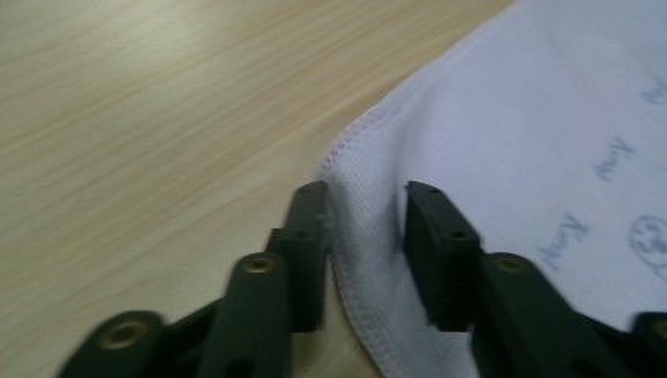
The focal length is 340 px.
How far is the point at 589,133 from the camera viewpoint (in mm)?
149

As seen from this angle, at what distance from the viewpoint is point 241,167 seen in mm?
122

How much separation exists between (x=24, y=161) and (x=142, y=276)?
5.9 cm

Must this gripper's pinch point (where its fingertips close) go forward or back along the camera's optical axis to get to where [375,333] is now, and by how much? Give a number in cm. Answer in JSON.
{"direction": "back", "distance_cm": 2.9}

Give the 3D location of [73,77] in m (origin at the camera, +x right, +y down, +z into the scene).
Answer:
(-0.100, -0.043, 0.130)

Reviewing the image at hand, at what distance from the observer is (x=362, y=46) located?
6.28 inches

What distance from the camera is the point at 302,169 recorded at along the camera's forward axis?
125 millimetres

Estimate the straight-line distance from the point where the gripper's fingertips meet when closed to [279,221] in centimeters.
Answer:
2.8

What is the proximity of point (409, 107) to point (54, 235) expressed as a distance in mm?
126

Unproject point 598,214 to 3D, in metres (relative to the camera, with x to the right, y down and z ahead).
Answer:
(0.095, 0.009, 0.121)

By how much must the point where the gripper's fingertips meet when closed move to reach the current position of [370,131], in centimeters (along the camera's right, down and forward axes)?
(0.3, -2.7, 0.1)

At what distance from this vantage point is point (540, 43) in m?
0.177

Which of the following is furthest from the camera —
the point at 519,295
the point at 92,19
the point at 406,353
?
the point at 92,19

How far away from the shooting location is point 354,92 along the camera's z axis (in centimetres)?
14.6

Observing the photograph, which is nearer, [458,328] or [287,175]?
[458,328]

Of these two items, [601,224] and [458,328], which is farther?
[601,224]

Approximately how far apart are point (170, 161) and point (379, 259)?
80mm

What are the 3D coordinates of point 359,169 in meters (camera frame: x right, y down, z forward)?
(0.008, -0.006, 0.101)

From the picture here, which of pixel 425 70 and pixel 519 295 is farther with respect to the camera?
pixel 425 70

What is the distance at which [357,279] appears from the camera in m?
0.089

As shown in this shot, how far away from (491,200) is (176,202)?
0.344ft

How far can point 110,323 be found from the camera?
0.058 m

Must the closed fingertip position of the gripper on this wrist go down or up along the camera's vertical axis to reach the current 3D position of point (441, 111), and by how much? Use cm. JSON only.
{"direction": "up", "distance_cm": 3.8}

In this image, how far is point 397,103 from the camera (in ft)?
0.426

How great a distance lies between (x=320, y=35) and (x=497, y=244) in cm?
11.9

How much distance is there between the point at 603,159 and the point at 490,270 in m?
0.113

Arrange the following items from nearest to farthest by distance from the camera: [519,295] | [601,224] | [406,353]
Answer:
[519,295] < [406,353] < [601,224]
